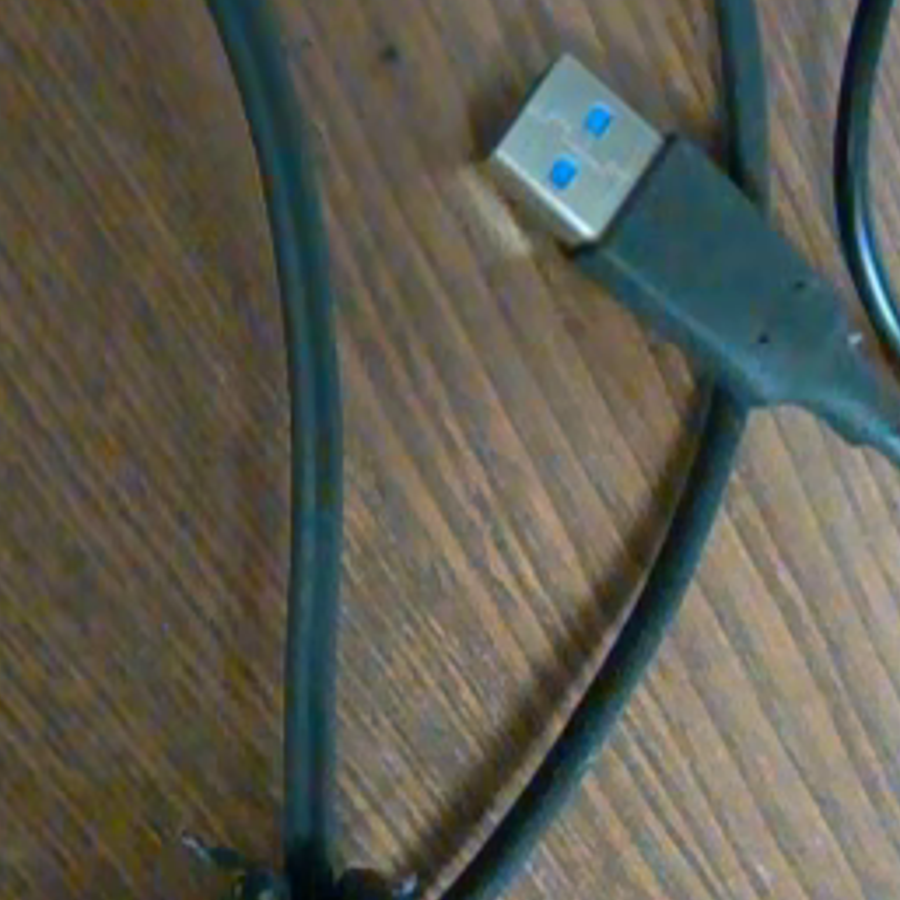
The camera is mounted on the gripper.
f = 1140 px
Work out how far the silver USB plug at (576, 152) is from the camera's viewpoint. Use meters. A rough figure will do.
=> I'd say 0.10 meters.
